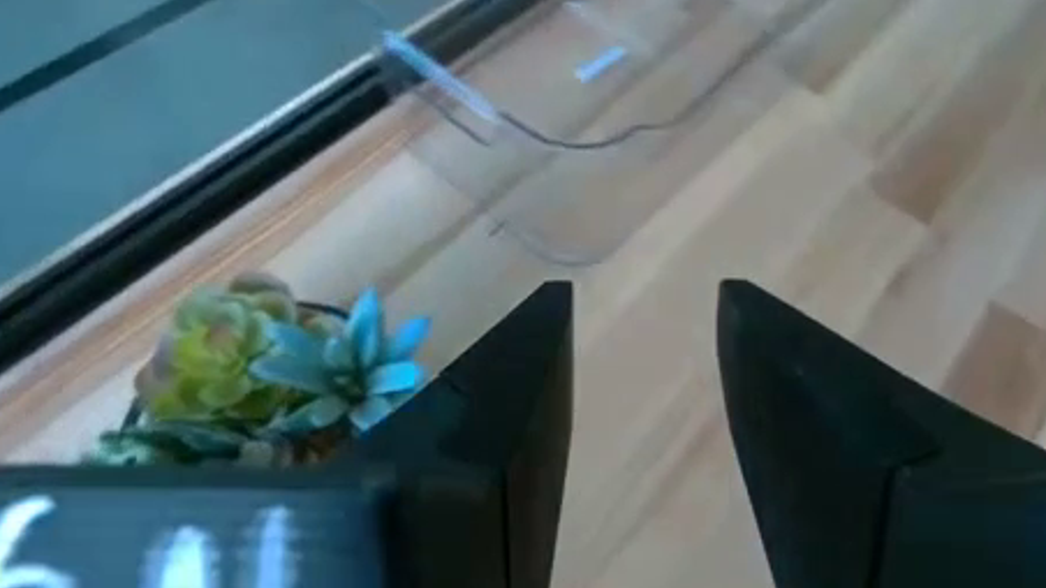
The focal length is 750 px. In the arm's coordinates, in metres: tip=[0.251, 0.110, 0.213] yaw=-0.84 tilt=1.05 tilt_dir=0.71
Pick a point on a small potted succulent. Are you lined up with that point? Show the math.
Small potted succulent: at (274, 376)
Spot straight below the gripper: below the image
Gap right in the image: about -0.103 m
Gap up in the image: about 0.050 m
Image right, in the arm's axes = (cos(yaw), sin(yaw)) = (cos(-0.84), sin(-0.84)) = (0.667, -0.745)
Image up, in the arm's axes = (-sin(yaw), cos(yaw)) = (0.745, 0.667)
Move = gap right * image right + gap up * image up = -0.103 * (0.667, -0.745) + 0.050 * (0.745, 0.667) = (-0.031, 0.110) m
New position = tip + move = (0.251, 0.110) + (-0.031, 0.110) = (0.220, 0.220) m
Length of the move = sqrt((-0.031)^2 + 0.110^2) = 0.114 m
Lined up (within 0.02 m)? 0.114 >= 0.02, so no
